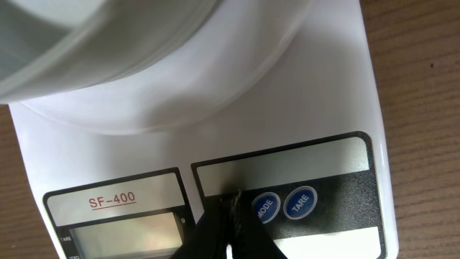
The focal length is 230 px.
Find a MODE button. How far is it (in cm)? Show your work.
Pixel: (265, 208)
Edges: (260, 194), (275, 216)
Apparent size = sqrt((275 - 260)^2 + (216 - 194)^2) = 27 px
True size: about 1.1 cm
Distance = focal length * true size / apparent size = 230 * 1.1 / 27 = 9.4 cm
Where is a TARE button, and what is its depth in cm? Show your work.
Pixel: (300, 203)
Edges: (287, 215), (314, 189)
Apparent size = sqrt((314 - 287)^2 + (215 - 189)^2) = 37 px
True size: about 1.5 cm
Distance = focal length * true size / apparent size = 230 * 1.5 / 37 = 9.3 cm
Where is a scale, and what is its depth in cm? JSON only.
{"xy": [338, 93], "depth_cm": 8.2}
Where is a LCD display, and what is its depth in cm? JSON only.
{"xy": [123, 236], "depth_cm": 10.5}
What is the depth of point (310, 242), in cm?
9.4
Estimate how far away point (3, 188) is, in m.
0.136
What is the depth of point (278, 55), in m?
0.083
